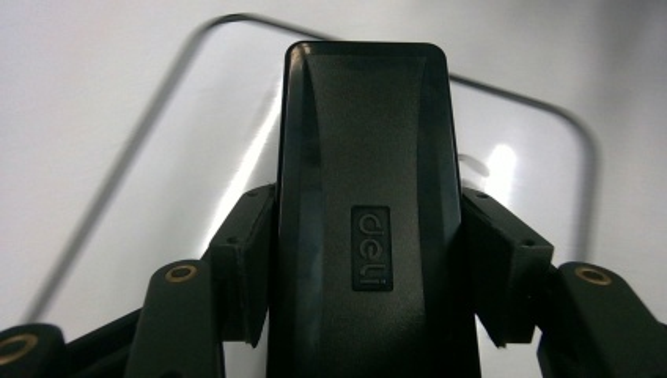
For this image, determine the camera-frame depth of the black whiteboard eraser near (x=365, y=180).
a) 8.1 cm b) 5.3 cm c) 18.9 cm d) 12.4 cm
a
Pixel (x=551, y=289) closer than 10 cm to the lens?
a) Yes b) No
a
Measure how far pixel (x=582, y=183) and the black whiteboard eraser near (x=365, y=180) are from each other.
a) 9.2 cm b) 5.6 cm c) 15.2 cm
a
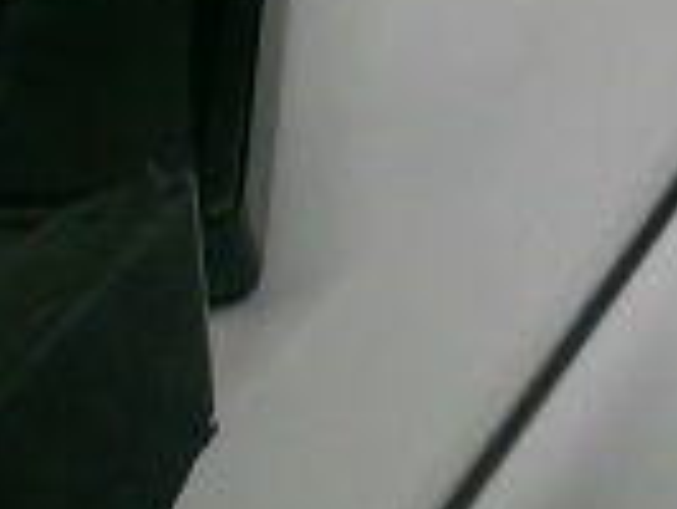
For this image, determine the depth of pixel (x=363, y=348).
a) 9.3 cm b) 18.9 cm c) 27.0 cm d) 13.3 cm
b
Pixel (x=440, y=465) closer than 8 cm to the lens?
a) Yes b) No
b
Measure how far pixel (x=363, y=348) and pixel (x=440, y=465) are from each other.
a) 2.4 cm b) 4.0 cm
a
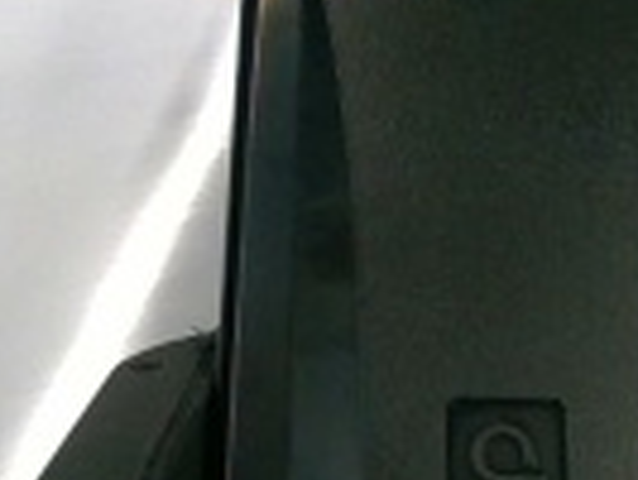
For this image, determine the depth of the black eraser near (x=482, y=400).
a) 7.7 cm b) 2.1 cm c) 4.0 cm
a
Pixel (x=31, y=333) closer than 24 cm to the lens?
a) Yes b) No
a
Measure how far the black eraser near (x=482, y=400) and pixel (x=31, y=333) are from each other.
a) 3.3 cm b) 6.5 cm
b
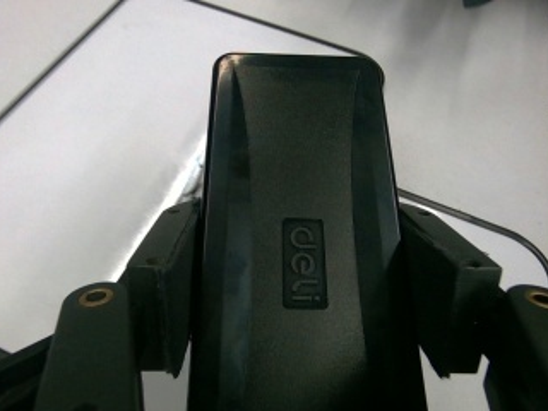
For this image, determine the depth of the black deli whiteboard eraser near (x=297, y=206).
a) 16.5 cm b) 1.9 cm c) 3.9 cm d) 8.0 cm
d
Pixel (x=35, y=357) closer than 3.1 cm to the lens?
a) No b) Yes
a
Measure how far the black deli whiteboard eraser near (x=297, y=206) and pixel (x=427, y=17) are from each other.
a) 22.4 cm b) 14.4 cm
a
